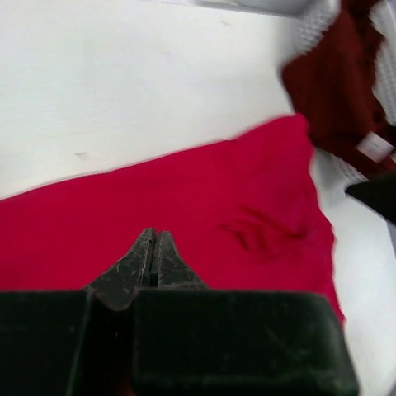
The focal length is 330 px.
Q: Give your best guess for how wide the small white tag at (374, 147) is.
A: Approx. 0.040 metres
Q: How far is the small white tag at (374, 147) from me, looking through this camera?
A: Approx. 0.470 metres
